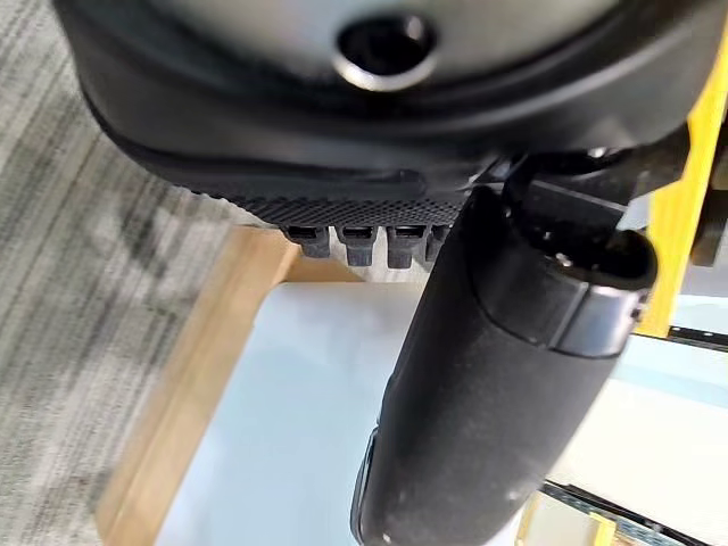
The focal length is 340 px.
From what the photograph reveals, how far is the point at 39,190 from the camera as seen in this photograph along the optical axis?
0.395 meters

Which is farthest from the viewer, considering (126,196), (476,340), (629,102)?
(126,196)

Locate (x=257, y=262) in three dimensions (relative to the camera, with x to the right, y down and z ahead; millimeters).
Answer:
(-177, -35, 496)

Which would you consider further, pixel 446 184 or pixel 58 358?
pixel 58 358

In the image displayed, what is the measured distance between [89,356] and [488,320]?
569 mm

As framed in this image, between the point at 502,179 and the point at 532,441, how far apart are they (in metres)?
0.057

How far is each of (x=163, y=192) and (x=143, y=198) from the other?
0.026 meters

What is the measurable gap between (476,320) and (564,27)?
0.155 feet

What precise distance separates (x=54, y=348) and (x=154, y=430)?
16.3cm

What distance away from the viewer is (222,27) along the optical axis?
0.040 m

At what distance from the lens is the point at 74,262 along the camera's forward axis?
1.408 feet

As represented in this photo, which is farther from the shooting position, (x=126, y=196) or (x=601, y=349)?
(x=126, y=196)

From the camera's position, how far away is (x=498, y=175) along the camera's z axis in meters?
0.062

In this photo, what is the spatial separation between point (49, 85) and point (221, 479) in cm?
48.6

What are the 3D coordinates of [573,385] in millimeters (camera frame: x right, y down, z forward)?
(39, 20, 69)

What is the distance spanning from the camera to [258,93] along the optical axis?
1.82 inches

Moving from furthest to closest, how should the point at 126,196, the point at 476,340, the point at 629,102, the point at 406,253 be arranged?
the point at 126,196, the point at 406,253, the point at 476,340, the point at 629,102

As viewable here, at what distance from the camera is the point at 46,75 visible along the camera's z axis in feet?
1.253

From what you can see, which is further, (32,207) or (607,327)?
(32,207)

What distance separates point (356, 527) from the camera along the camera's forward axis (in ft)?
0.371

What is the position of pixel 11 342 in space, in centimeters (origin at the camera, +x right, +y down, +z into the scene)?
(-43.1, 6.6, 39.7)

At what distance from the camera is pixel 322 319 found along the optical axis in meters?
0.381

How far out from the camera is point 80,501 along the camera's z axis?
1.559 feet
